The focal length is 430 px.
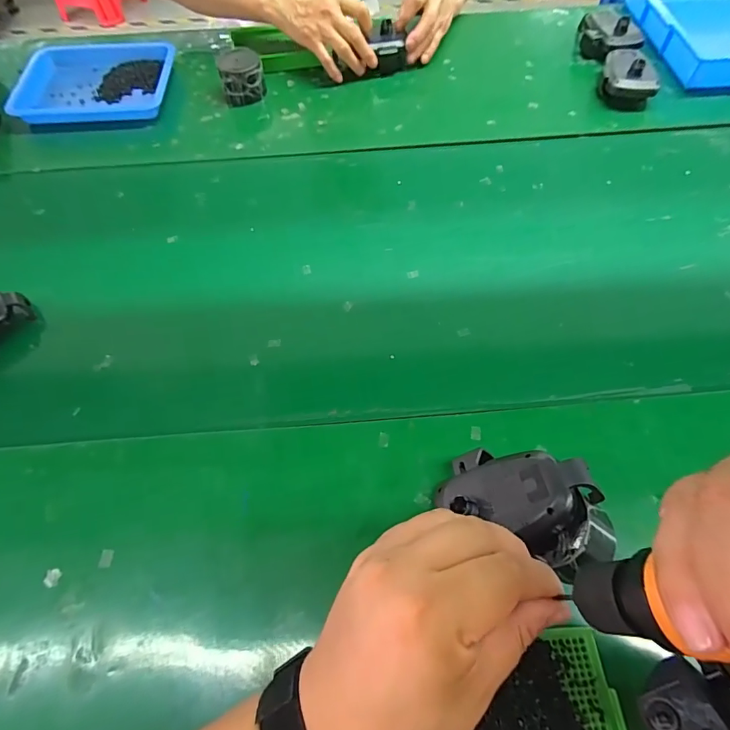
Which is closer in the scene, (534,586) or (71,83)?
(534,586)

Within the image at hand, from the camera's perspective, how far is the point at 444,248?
495mm

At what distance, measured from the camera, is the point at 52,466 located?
368 mm

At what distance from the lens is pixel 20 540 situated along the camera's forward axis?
340 millimetres

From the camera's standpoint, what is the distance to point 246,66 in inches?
24.22

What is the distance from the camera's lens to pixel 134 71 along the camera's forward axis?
0.67m

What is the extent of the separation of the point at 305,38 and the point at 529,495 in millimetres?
675

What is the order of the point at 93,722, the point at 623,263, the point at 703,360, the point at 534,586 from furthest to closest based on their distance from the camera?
the point at 623,263 → the point at 703,360 → the point at 93,722 → the point at 534,586

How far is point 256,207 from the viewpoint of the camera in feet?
1.79

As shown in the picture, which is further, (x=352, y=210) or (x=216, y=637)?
(x=352, y=210)

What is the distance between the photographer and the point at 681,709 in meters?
0.16

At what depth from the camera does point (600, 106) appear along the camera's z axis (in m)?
0.62

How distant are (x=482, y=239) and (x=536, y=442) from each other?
9.83 inches

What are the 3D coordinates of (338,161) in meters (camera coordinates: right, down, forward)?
(-0.036, -0.272, 0.575)

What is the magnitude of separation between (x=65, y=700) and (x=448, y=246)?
1.683 ft

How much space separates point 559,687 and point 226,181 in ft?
2.02

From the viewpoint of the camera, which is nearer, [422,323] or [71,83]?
[422,323]

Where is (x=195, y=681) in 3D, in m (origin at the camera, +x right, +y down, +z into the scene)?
(-0.116, 0.217, 0.294)

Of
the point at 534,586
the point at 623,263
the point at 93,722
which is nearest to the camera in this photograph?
the point at 534,586

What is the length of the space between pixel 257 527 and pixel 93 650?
13.5 centimetres

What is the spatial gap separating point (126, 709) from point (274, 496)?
6.40 inches

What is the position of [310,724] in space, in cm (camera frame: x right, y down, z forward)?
(-2.4, 15.7, 18.7)

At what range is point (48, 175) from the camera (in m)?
0.57
